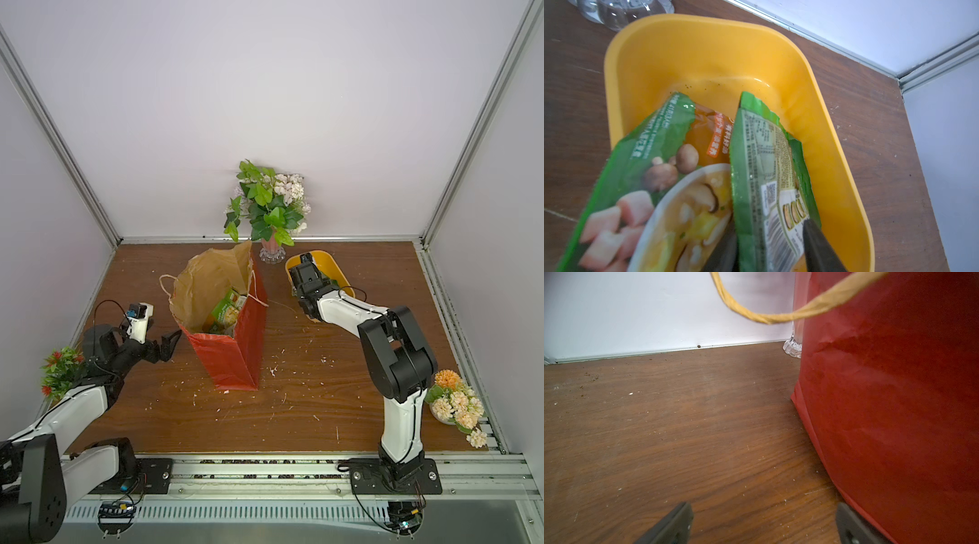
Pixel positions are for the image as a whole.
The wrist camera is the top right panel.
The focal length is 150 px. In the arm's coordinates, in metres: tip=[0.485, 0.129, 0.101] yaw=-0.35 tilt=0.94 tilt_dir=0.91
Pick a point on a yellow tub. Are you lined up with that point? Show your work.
Yellow tub: at (708, 47)
Where the gripper would land, going straight down: (739, 216)
Offset right in the image ≈ -0.057 m
Offset up in the image ≈ 0.151 m
Image right, in the arm's axes = (cos(yaw), sin(yaw)) = (cos(-0.35), sin(-0.35)) = (0.939, -0.343)
Image up, in the arm's axes = (-sin(yaw), cos(yaw)) = (0.343, 0.939)
Move = offset right × image right + offset up × image up = -0.057 × (0.939, -0.343) + 0.151 × (0.343, 0.939) = (-0.002, 0.161) m
Goal = tip + move = (0.485, 0.129) + (-0.002, 0.161) = (0.483, 0.290) m
Distance to move = √((-0.002)² + 0.161²) = 0.161 m
Lined up (within 0.02 m)? 0.161 ≥ 0.02, so no
